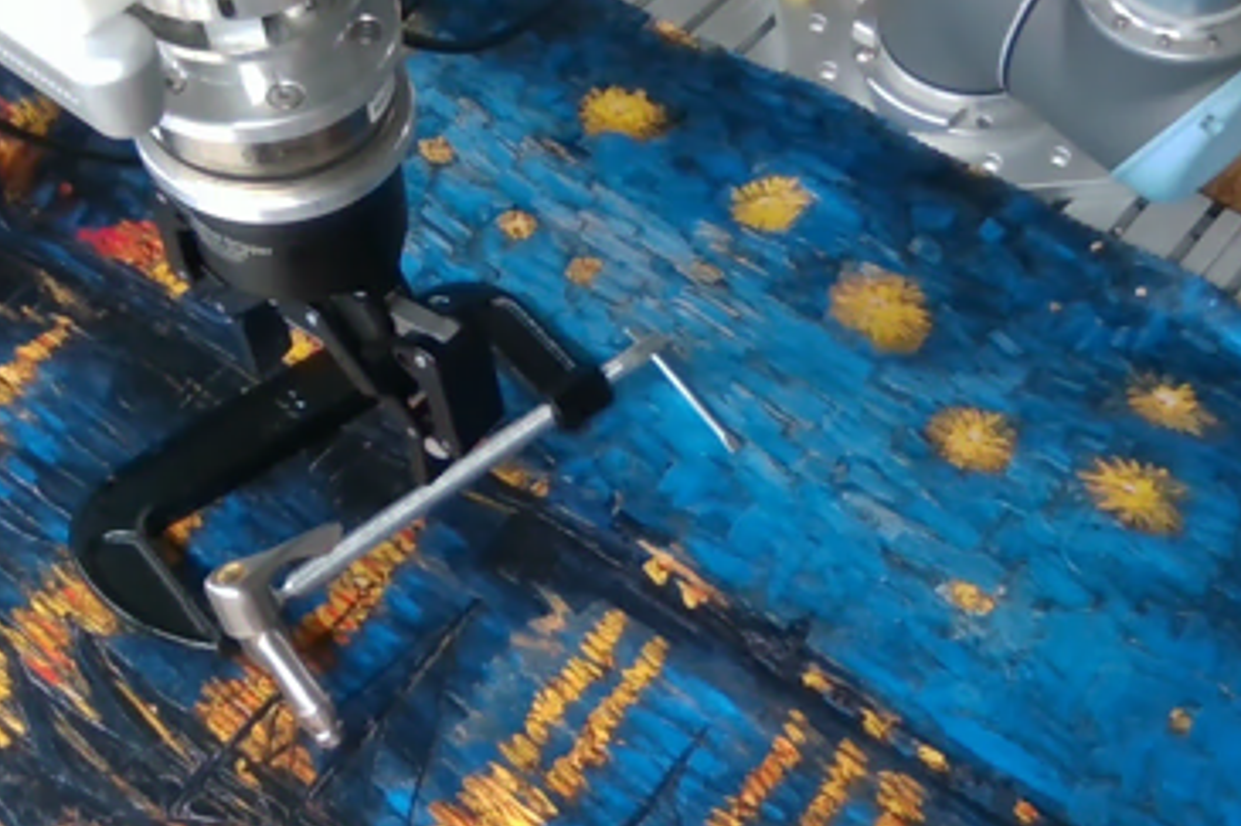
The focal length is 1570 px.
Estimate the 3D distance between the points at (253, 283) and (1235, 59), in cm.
56.4
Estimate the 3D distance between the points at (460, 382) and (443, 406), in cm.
1.0
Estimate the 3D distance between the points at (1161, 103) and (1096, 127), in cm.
4.5
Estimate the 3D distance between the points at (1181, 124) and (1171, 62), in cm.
3.8
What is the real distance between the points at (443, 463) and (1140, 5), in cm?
46.8
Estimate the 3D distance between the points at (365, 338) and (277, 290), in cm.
4.3
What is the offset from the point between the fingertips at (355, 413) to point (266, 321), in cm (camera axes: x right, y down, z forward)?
-3.4, -3.6, -0.8
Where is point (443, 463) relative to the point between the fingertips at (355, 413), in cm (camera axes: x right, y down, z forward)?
4.1, 2.3, -3.5
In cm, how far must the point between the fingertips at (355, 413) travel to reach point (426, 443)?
5.9
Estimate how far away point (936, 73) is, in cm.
98.1
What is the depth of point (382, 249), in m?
0.530
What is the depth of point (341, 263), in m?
0.519
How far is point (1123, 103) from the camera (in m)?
0.866
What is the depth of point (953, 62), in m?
0.969
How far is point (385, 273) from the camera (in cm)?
53.9
